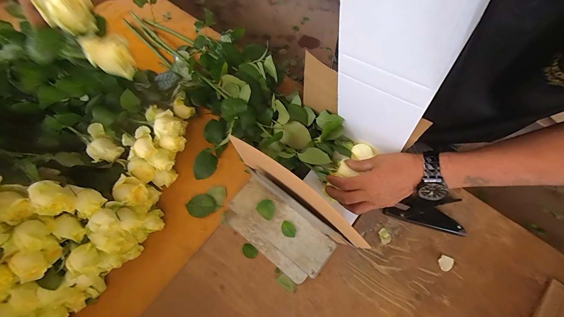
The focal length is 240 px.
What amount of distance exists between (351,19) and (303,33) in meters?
1.45

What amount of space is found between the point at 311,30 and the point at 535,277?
1524 millimetres

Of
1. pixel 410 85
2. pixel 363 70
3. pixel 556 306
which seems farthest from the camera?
pixel 556 306

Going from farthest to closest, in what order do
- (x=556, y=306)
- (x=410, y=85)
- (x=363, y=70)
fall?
(x=556, y=306) > (x=363, y=70) > (x=410, y=85)

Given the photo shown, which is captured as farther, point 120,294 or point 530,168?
point 120,294

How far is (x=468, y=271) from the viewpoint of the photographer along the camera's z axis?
464mm

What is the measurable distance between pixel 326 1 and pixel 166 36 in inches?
51.81

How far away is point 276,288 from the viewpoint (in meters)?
0.47

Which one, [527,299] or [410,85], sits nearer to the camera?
[410,85]

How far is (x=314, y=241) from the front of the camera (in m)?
0.47

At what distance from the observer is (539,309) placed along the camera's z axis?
1.400 ft

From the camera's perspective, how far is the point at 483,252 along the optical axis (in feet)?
1.56

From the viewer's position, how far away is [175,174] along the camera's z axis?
0.53 meters

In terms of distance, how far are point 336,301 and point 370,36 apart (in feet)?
1.47

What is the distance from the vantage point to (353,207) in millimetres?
402

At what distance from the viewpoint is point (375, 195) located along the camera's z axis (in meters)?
0.37

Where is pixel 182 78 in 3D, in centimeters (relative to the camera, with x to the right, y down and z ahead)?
(-24.6, -19.9, 60.2)

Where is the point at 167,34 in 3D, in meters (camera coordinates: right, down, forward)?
(-0.317, -0.342, 0.669)

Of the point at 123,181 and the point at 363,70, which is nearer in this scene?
the point at 363,70

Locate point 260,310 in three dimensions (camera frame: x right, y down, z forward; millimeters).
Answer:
(-42, 289, 460)

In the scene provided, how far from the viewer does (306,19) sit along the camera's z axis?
1.56m

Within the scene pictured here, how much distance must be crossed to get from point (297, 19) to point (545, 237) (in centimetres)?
172.7

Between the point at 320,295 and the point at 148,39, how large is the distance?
744 millimetres
